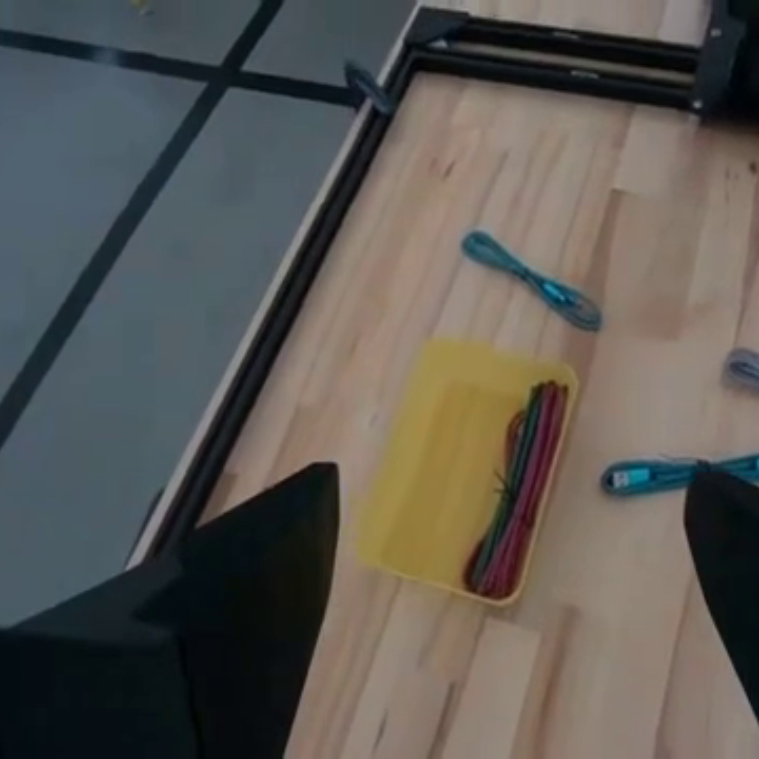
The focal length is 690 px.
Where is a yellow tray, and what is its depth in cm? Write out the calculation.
Pixel: (429, 507)
Endpoints: (431, 583), (502, 353)
Size in pixels = sqrt((502 - 431)^2 + (583 - 353)^2) = 241 px
Actual size ≈ 20.4 cm
Depth = focal length * actual size / size in pixels = 690 * 20.4 / 241 = 58.4 cm
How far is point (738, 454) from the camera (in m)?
0.548
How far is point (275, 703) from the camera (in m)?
0.080
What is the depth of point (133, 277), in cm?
179.7
